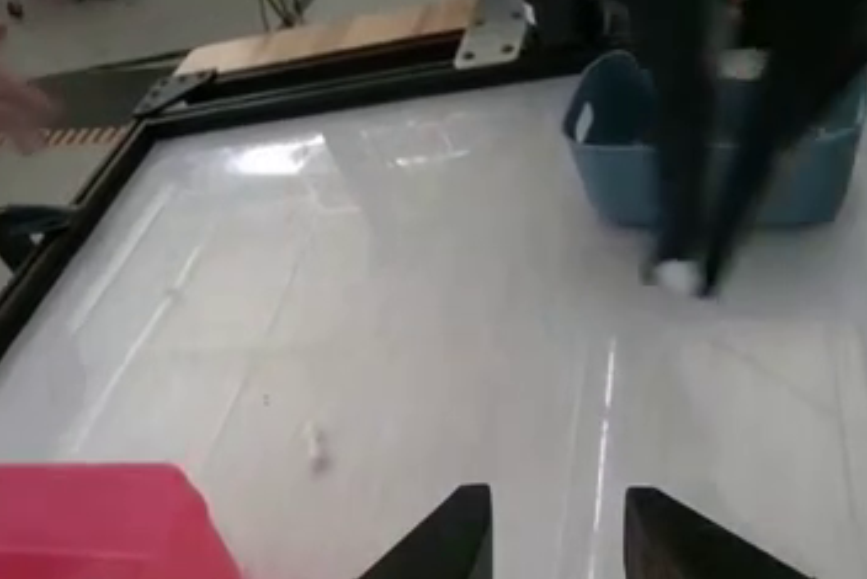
**Question:** To aim at the blue bin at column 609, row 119, where should the TCP go, across and up or down?
**Answer:** 6.1 centimeters right / 4.0 centimeters up

